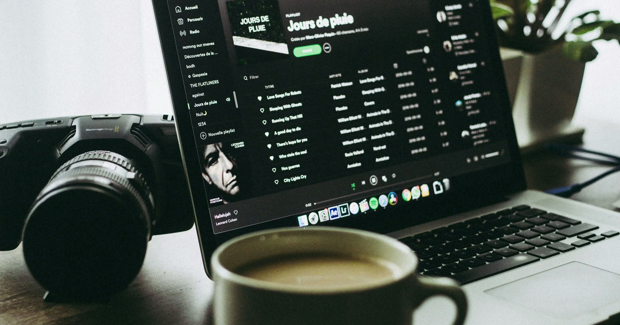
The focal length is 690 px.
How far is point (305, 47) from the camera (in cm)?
55.0
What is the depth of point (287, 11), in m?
0.550
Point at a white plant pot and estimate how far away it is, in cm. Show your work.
Position in the image: (543, 96)
Edges: (537, 55), (550, 142)
Span in the image = √((550 - 537)² + (142 - 55)²) = 88 px
Real span ≈ 10.3 cm
Depth = focal length × real span / span in the image = 690 × 10.3 / 88 = 80.8 cm
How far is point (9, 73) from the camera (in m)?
0.824
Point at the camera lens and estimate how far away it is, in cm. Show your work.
Position in the image: (90, 226)
Edges: (59, 296), (119, 155)
Span in the image = √((119 - 59)² + (296 - 155)²) = 153 px
Real span ≈ 9.6 cm
Depth = focal length × real span / span in the image = 690 × 9.6 / 153 = 43.3 cm
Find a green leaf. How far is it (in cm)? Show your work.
Position in the image: (591, 26)
Edges: (570, 31), (613, 21)
Span in the image = √((613 - 570)² + (31 - 21)²) = 44 px
Real span ≈ 4.9 cm
Depth = focal length × real span / span in the image = 690 × 4.9 / 44 = 76.8 cm
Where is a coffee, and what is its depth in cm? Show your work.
Position in the image: (320, 270)
Edges: (235, 270), (399, 270)
Span in the image = 399 - 235 = 164 px
Real span ≈ 8.3 cm
Depth = focal length × real span / span in the image = 690 × 8.3 / 164 = 34.9 cm
